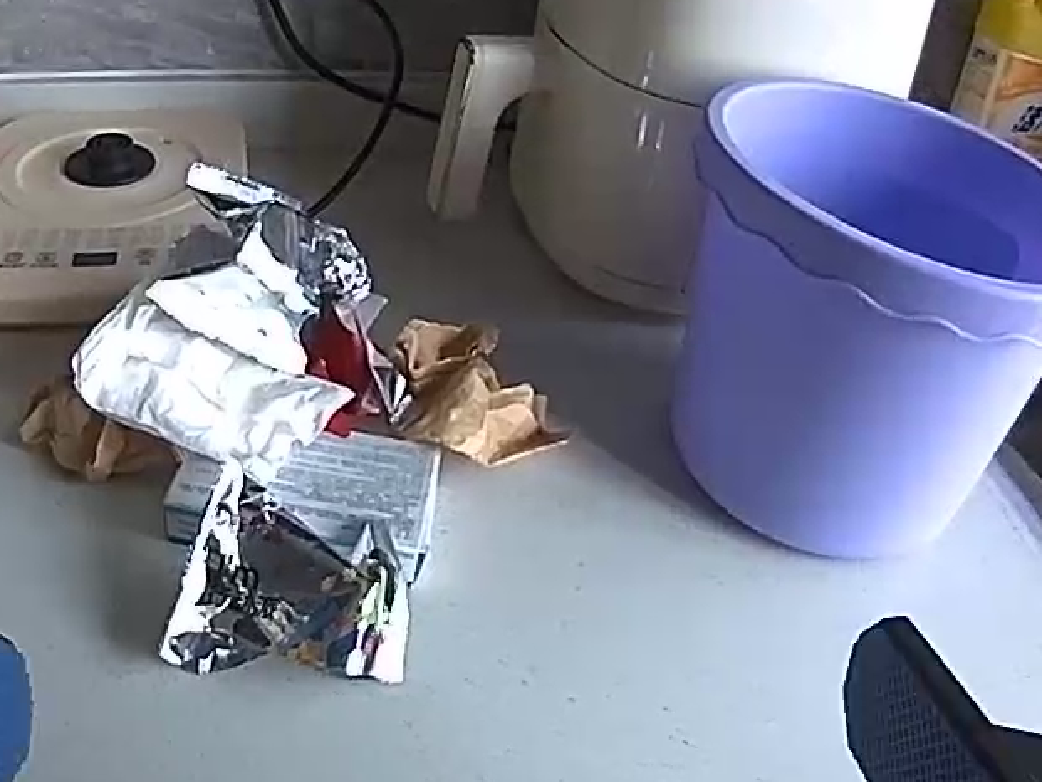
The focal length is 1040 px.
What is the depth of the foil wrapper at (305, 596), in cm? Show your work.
Actual size ≈ 8.5 cm
Edge pixels: (186, 560), (406, 627)
Apparent size = √((406 − 186)² + (627 − 560)²) = 230 px
Distance from the camera = focal length × actual size ÷ apparent size = 1040 × 8.5 ÷ 230 = 38.4 cm
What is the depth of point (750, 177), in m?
0.37
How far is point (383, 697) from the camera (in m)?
0.36
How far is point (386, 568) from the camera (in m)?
0.37
